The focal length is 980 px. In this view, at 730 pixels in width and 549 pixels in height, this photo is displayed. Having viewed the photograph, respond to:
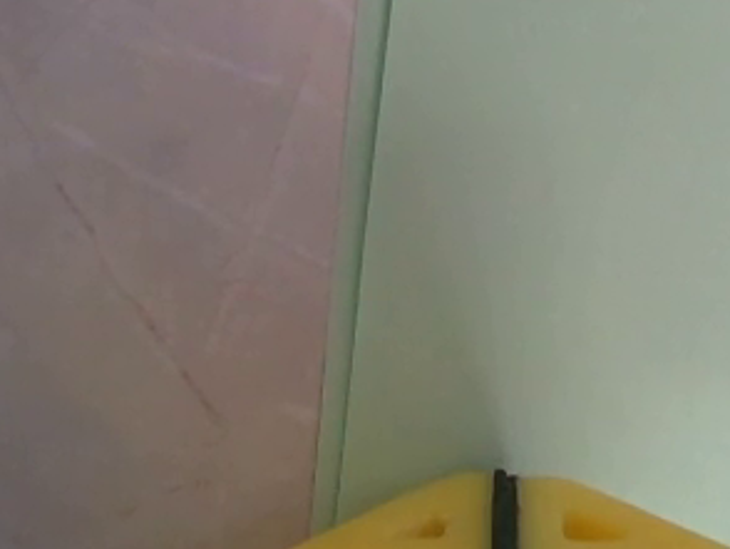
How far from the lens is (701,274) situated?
0.326 ft

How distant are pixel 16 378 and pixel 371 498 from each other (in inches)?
1.28

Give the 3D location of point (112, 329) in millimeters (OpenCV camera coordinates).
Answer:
(-18, 4, 75)

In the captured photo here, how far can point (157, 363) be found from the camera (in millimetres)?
77

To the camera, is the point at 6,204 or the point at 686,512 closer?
the point at 6,204

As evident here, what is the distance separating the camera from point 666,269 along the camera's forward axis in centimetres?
9.7

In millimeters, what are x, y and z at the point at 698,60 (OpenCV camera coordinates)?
(33, -21, 91)

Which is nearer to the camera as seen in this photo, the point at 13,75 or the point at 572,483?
the point at 13,75

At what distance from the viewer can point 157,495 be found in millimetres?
81

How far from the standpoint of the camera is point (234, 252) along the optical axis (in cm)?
7.7

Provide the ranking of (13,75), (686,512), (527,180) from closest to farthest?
(13,75), (527,180), (686,512)

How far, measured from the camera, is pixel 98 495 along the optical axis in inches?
3.09

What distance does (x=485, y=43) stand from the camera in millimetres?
80

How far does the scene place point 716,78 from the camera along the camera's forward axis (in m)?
0.09

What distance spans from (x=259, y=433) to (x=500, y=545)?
0.070 feet

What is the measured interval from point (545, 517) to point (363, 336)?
21mm

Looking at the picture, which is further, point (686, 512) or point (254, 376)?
point (686, 512)

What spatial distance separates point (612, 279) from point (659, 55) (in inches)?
0.88

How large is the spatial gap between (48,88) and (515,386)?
1.95 inches

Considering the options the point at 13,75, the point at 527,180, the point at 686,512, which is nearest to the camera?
the point at 13,75

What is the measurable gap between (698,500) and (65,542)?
6.8 centimetres

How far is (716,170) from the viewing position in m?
0.10

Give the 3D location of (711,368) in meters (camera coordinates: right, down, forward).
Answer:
(0.038, 0.010, 0.105)
